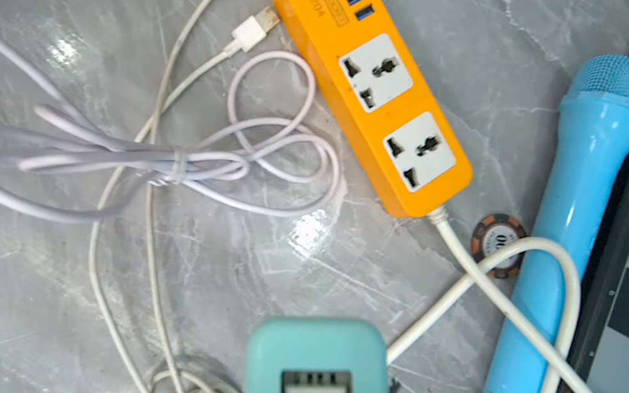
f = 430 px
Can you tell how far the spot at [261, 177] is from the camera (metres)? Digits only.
0.263
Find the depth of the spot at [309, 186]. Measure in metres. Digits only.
0.267
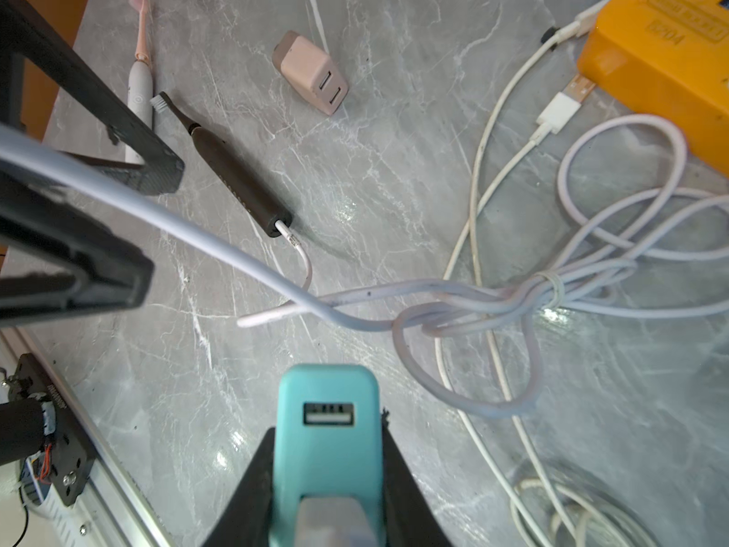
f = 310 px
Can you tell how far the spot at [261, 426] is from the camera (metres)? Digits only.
0.243
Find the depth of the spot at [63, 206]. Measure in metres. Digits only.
0.059
